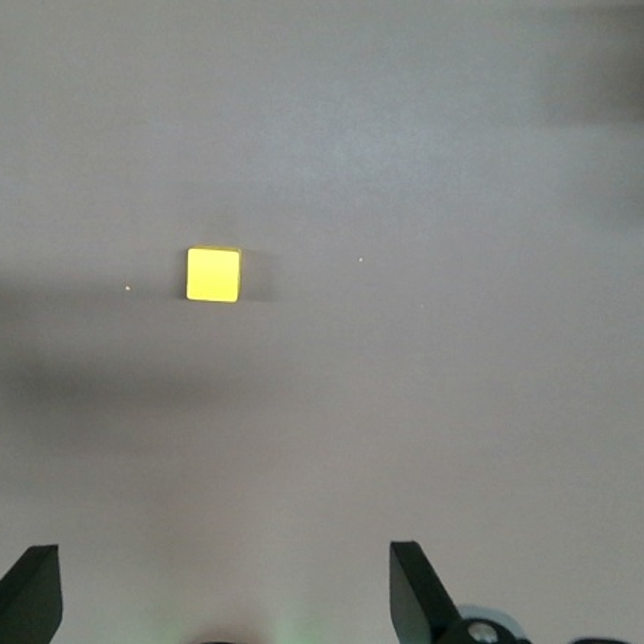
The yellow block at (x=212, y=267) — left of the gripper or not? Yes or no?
Yes.
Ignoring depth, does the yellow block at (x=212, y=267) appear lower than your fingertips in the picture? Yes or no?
No.
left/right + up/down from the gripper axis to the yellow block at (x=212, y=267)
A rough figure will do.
1 in to the left, 4 in up.
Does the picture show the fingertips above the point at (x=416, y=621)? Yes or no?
Yes.
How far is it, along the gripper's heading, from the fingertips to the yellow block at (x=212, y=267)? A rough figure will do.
15 in.
